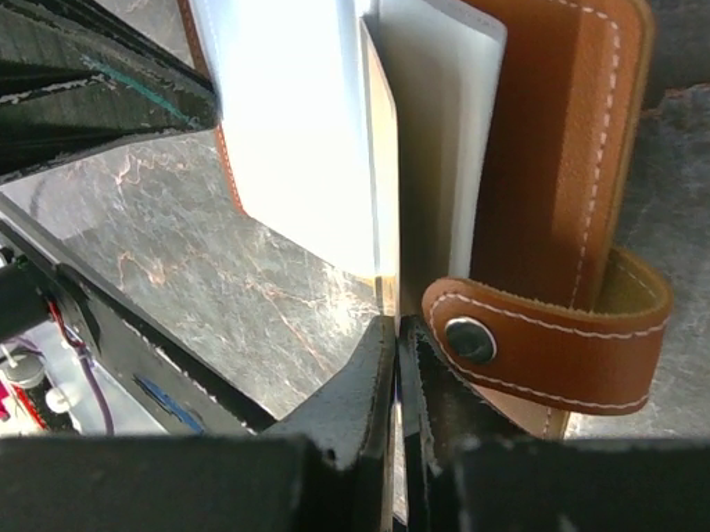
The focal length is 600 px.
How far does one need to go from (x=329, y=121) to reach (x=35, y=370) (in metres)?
0.92

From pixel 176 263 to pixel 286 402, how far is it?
0.10m

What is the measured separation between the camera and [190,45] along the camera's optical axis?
19.5 cm

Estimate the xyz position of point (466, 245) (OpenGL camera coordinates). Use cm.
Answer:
(2.3, 0.4, -12.3)

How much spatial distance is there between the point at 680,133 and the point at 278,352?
21.4cm

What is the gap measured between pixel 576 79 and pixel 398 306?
0.223ft

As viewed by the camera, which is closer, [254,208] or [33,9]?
[33,9]

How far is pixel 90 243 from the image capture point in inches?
17.05

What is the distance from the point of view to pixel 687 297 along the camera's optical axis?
0.385 ft

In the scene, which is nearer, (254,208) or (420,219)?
(420,219)

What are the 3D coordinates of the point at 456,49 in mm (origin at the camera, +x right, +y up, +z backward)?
(19, 40, -108)

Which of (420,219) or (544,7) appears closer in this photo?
(544,7)

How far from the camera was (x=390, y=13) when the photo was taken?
0.12m

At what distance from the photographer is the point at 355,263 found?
0.18 m

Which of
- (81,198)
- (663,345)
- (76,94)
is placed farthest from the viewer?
(81,198)

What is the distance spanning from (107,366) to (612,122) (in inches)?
21.61

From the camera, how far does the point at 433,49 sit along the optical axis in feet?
0.38

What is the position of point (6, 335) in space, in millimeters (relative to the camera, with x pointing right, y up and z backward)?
(-309, -62, -557)

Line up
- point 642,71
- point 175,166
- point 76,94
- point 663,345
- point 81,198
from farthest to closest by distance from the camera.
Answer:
point 81,198
point 175,166
point 76,94
point 663,345
point 642,71

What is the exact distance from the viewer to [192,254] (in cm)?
30.4

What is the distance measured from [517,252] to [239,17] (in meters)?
0.10

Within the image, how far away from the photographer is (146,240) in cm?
34.6

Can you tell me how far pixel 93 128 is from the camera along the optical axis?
18.7 centimetres
